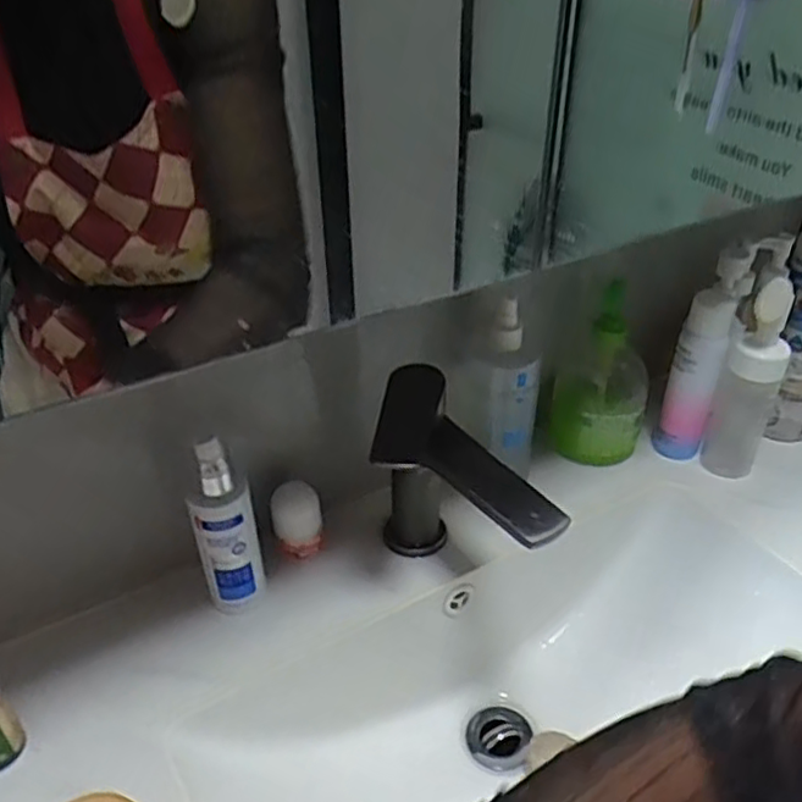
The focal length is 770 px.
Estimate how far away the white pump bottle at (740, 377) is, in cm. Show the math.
Endpoints: (786, 277), (717, 476)
True span ≈ 18.4 cm
Apparent span = √((786 − 717)² + (476 − 277)²) = 211 px
Depth = focal length × true span ÷ apparent span = 770 × 18.4 ÷ 211 = 67.1 cm
